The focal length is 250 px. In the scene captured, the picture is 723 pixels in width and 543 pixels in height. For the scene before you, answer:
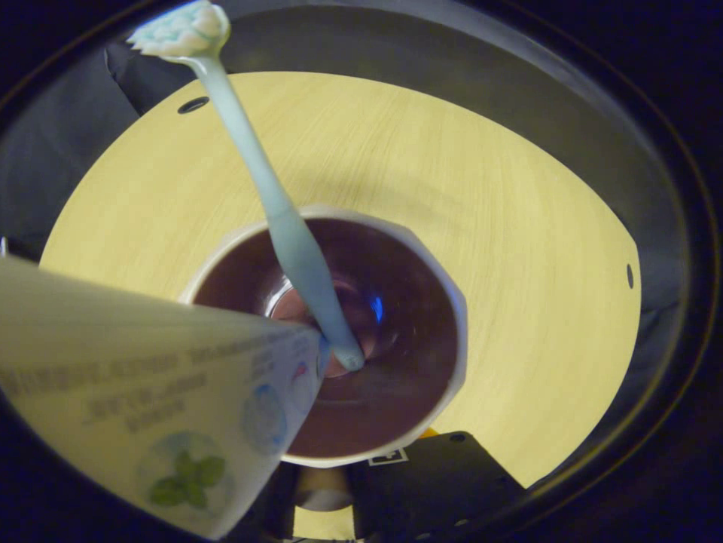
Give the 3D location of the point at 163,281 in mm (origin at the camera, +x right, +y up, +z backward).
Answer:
(-157, -8, -146)

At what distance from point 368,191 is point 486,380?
0.20 meters

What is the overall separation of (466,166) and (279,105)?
21.9 cm

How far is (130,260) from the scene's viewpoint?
141mm

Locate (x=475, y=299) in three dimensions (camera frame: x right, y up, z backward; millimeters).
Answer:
(93, -24, -180)

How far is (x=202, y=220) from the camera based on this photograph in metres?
0.16

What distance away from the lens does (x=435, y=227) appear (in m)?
0.19

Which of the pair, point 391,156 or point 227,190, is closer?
point 227,190

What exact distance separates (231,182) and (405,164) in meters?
0.16

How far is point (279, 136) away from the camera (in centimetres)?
19.2

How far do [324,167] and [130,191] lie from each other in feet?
0.70

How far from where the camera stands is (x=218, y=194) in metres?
0.17

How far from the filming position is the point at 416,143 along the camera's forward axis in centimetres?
20.8

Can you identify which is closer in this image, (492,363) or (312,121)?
(492,363)

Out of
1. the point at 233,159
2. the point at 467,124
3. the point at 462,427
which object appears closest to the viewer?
the point at 462,427

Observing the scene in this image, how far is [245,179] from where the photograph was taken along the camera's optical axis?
17.7 centimetres

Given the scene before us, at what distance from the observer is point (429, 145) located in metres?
0.21

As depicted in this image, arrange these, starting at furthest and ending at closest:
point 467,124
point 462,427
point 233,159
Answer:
point 467,124 > point 233,159 > point 462,427

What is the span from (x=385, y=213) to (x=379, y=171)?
48 millimetres

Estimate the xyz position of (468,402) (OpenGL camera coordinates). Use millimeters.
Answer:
(95, -121, -161)

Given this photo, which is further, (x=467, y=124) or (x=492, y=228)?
(x=467, y=124)

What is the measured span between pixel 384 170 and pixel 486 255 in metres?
0.12

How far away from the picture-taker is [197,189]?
0.17 m
